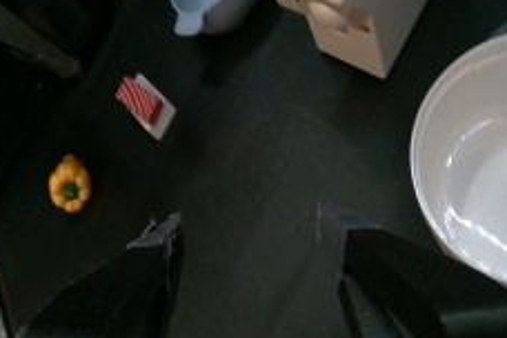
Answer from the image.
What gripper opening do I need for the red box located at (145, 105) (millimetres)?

40 millimetres

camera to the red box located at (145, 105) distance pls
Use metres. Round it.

0.42 metres

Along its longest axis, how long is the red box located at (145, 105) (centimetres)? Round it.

8 centimetres

